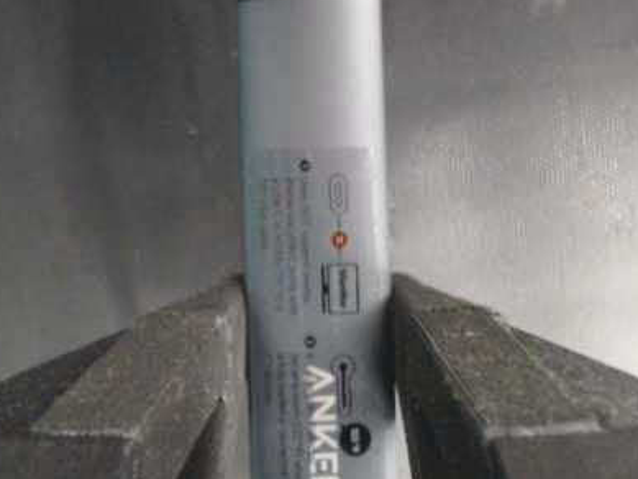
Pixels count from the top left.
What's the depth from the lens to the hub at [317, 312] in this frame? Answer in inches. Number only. 5.8
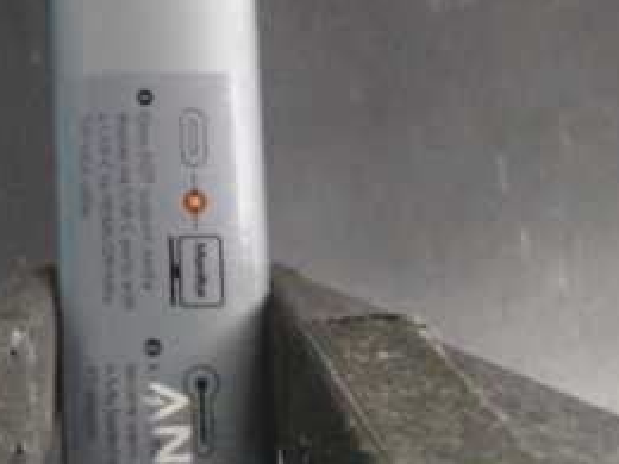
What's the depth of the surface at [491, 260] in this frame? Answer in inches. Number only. 9.5
